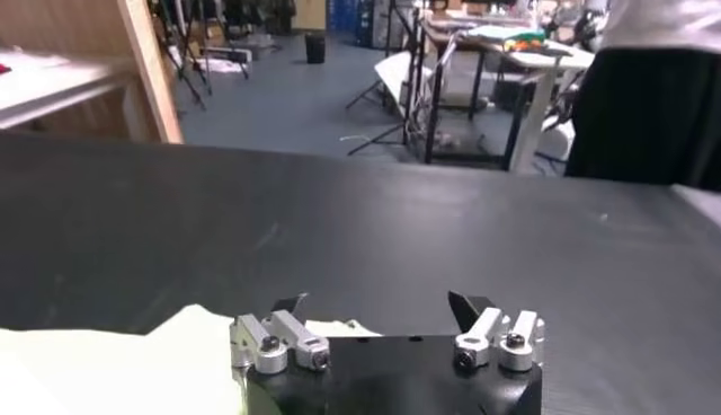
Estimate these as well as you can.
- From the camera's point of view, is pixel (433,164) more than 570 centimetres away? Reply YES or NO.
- NO.
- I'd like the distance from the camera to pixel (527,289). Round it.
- 33 centimetres.
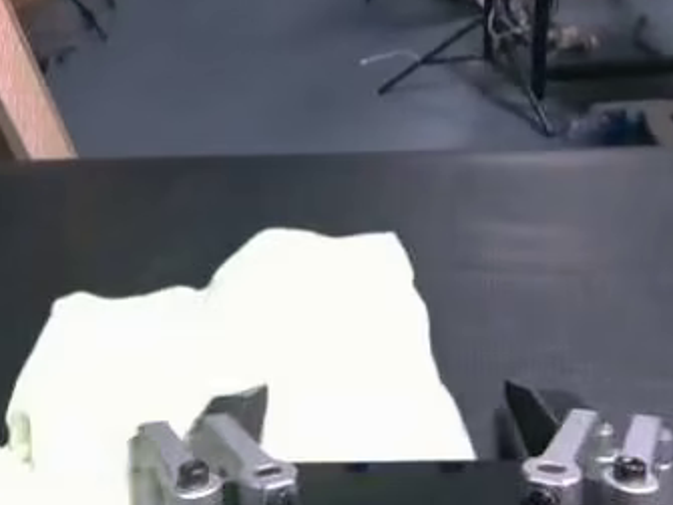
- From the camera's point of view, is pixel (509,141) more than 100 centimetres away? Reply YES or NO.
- YES.
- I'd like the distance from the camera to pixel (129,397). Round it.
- 25 centimetres.
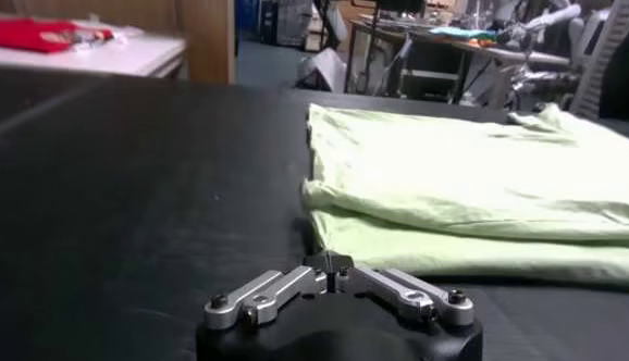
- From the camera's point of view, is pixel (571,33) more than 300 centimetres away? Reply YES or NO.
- NO.
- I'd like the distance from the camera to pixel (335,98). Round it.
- 57 centimetres.
